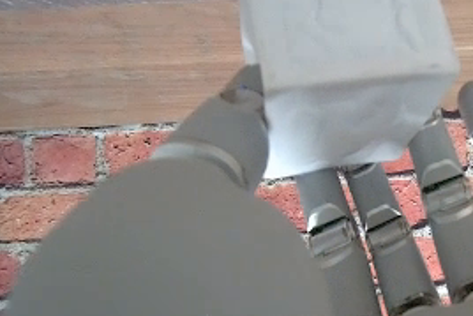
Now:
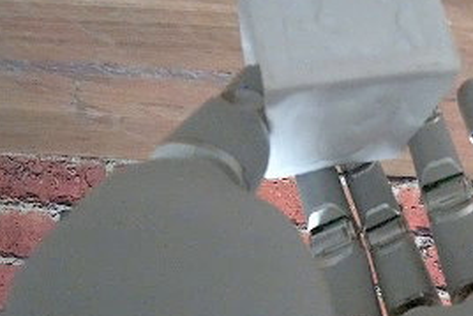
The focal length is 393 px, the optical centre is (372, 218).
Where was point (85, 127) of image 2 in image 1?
out of view
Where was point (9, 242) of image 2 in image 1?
out of view
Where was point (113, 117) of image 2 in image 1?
out of view
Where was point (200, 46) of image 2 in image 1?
out of view
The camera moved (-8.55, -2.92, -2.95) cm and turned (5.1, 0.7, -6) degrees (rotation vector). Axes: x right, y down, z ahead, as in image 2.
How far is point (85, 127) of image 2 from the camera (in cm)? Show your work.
In image 1: out of view, so can't triangulate
Depth by eye ~ 41.0 cm
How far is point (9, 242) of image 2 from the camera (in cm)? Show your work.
In image 1: out of view, so can't triangulate
Depth by eye ~ 52.1 cm
